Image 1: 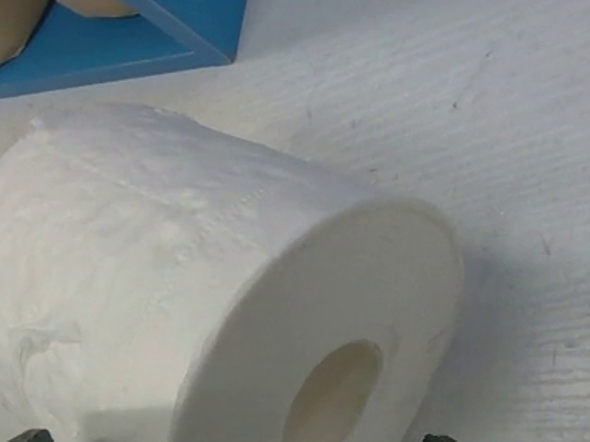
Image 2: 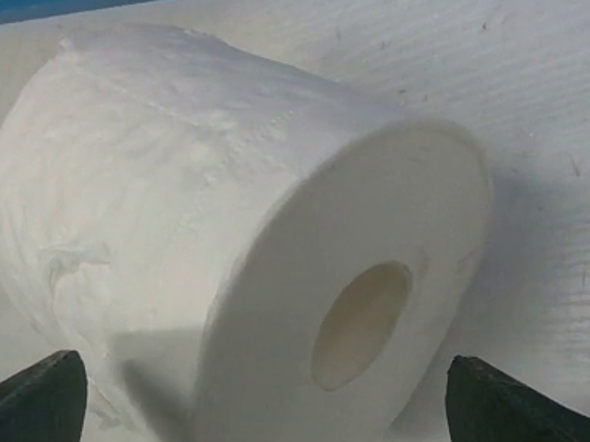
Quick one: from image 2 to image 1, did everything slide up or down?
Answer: down
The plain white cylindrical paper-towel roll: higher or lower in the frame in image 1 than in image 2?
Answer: lower
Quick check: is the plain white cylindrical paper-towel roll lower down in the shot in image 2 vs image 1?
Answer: no
